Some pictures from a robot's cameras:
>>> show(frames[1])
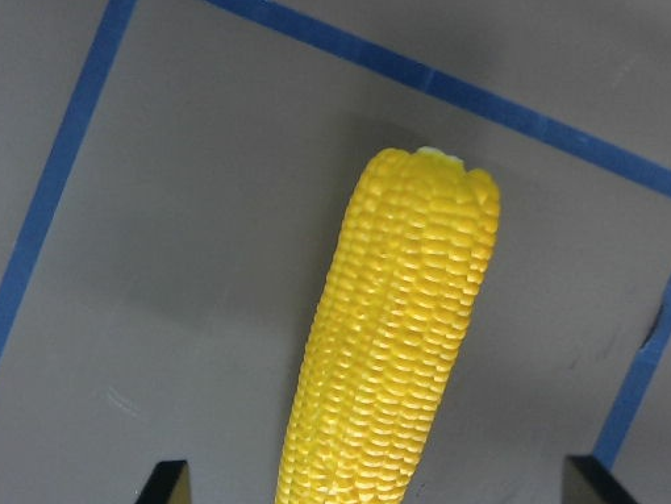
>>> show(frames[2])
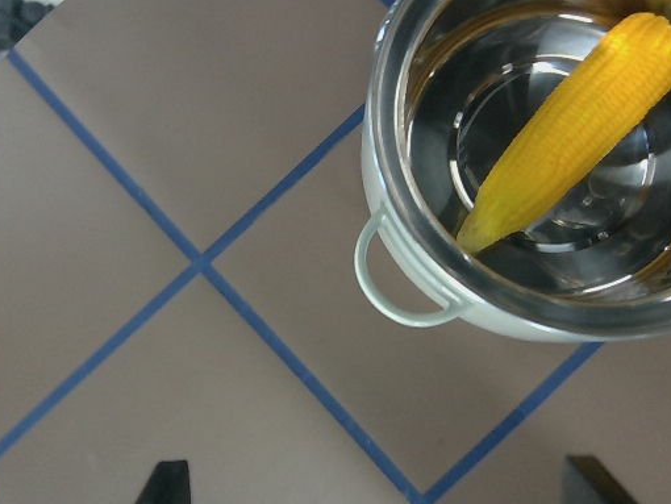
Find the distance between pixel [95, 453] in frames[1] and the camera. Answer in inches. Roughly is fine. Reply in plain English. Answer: Pixel [95, 453] in frames[1] lies at roughly 9 inches from the camera.
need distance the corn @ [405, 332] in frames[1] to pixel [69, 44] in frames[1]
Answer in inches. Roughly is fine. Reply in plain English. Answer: distance from the corn @ [405, 332] in frames[1] to pixel [69, 44] in frames[1] is roughly 6 inches
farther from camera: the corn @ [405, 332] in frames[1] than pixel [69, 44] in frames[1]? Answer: nope
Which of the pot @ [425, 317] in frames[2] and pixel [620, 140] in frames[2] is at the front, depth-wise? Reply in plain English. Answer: Of the pot @ [425, 317] in frames[2] and pixel [620, 140] in frames[2], the camera is closer to the pot @ [425, 317] in frames[2].
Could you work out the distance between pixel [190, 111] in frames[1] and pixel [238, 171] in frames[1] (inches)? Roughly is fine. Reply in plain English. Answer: A string stretched from pixel [190, 111] in frames[1] to pixel [238, 171] in frames[1] would measure 1 inch.
